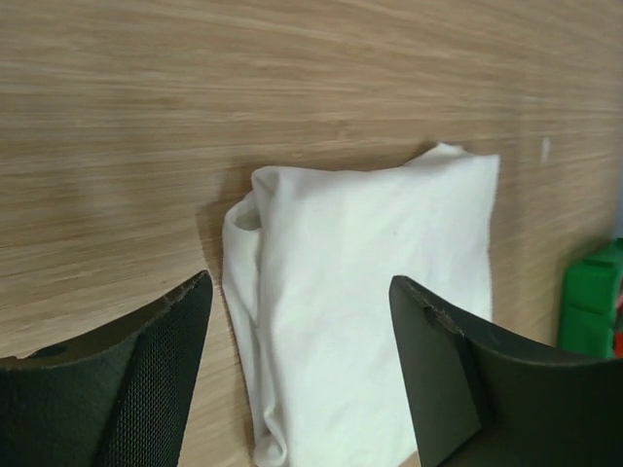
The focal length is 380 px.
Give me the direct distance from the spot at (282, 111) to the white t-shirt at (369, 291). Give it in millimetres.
approx. 117 mm
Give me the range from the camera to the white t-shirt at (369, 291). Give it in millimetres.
approx. 235 mm
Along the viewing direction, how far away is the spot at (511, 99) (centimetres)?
approx. 36.1 cm
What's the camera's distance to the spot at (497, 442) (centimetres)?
approx. 7.1 cm
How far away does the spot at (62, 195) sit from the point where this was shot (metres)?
approx. 0.152 m
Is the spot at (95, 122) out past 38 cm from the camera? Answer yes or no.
no
